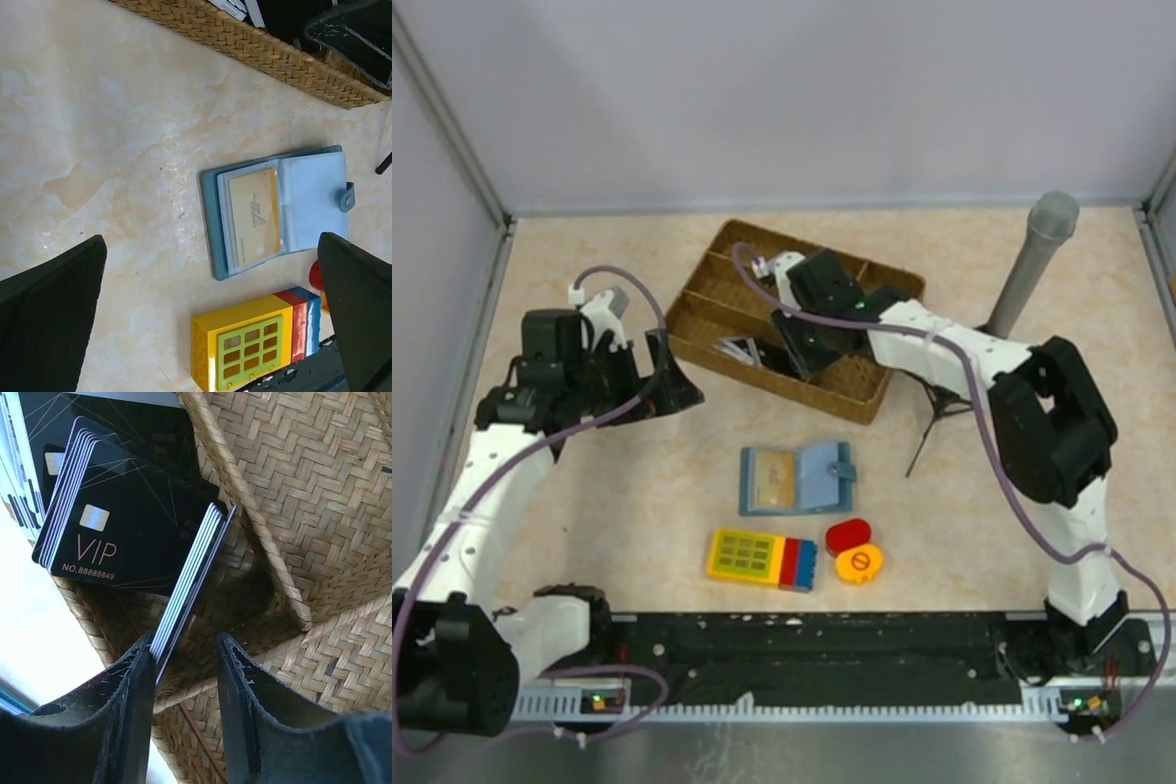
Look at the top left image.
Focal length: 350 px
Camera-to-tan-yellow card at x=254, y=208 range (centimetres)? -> 32.9 cm
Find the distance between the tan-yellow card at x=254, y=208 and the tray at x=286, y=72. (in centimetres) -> 12.5 cm
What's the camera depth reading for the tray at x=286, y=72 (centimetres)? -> 30.8 cm
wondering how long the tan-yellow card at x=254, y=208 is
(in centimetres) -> 8.4 cm
